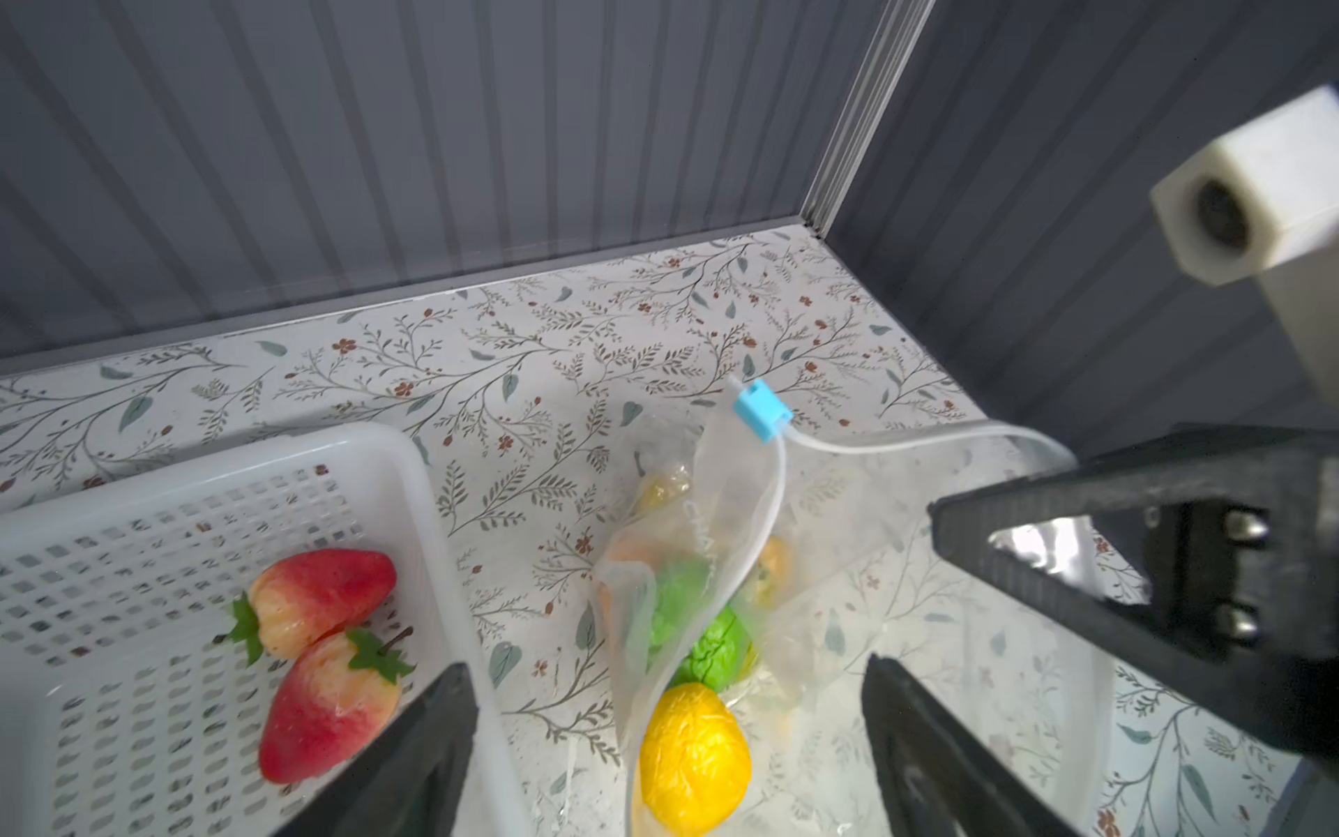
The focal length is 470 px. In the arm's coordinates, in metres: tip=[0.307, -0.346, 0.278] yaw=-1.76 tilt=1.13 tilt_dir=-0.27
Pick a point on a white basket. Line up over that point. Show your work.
White basket: at (132, 707)
Going straight down, the gripper lands at: (594, 772)
Gap right in the image ≈ -0.271 m
Gap up in the image ≈ 0.029 m
Image right, in the arm's axes = (cos(yaw), sin(yaw)) = (cos(-1.76), sin(-1.76)) = (-0.188, -0.982)
Image up, in the arm's axes = (-sin(yaw), cos(yaw)) = (0.982, -0.188)
Move = gap right × image right + gap up × image up = -0.271 × (-0.188, -0.982) + 0.029 × (0.982, -0.188) = (0.079, 0.261) m
Goal = tip + move = (0.307, -0.346) + (0.079, 0.261) = (0.386, -0.085) m
Distance to move = √(0.079² + 0.261²) = 0.273 m
Lined up already (within 0.02 m)? 0.273 ≥ 0.02, so no
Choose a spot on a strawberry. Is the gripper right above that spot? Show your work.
Strawberry: at (337, 699)
Going straight down, the gripper lands at: (594, 772)
Gap right in the image ≈ -0.142 m
Gap up in the image ≈ 0.027 m
Image right, in the arm's axes = (cos(yaw), sin(yaw)) = (cos(-1.76), sin(-1.76)) = (-0.188, -0.982)
Image up, in the arm's axes = (-sin(yaw), cos(yaw)) = (0.982, -0.188)
Move = gap right × image right + gap up × image up = -0.142 × (-0.188, -0.982) + 0.027 × (0.982, -0.188) = (0.053, 0.134) m
Goal = tip + move = (0.307, -0.346) + (0.053, 0.134) = (0.360, -0.212) m
Distance to move = √(0.053² + 0.134²) = 0.144 m
Lined up (within 0.02 m)? 0.144 ≥ 0.02, so no
